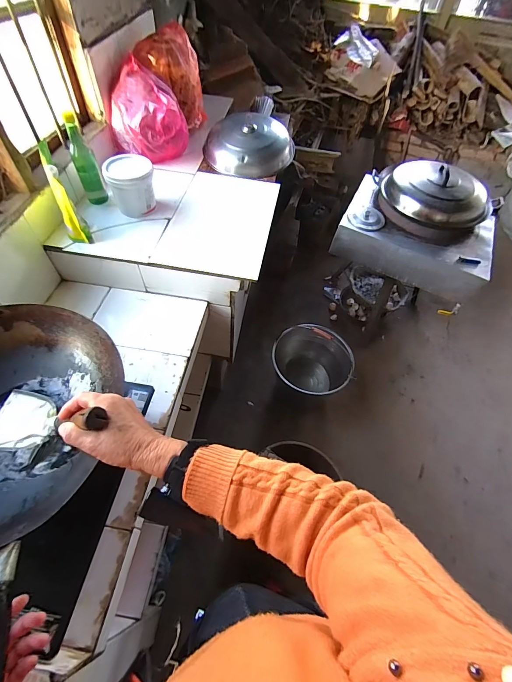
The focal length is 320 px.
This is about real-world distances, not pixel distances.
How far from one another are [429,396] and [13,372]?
163.6 centimetres

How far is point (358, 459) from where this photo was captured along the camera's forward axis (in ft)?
4.469

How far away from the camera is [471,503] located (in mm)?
1305

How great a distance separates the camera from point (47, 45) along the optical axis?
0.856 metres

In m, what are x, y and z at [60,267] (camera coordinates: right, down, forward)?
(-0.586, -0.220, 0.955)

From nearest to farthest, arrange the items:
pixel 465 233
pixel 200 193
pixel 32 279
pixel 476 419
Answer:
pixel 32 279, pixel 200 193, pixel 465 233, pixel 476 419

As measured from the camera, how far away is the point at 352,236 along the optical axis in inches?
48.70

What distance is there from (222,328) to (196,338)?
0.175m

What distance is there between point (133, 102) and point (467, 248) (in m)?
1.304

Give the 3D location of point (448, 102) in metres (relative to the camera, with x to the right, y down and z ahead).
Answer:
(1.280, -1.592, 2.119)

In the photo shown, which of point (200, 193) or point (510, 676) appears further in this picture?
point (200, 193)

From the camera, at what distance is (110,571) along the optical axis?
57.6cm

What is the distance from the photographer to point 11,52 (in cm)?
74.9

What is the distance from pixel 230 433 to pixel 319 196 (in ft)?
4.914

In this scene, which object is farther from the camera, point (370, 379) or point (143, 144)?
point (370, 379)

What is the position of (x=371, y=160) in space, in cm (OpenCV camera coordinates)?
(81.5, -127.6, 225.1)

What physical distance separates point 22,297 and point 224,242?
1.880 feet

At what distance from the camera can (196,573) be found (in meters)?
1.114

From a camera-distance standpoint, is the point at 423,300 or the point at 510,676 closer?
the point at 510,676

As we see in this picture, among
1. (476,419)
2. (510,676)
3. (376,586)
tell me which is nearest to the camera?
(510,676)

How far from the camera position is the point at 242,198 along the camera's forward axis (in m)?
1.066

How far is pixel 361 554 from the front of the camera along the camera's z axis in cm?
23.5

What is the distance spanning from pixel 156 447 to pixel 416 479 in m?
1.342
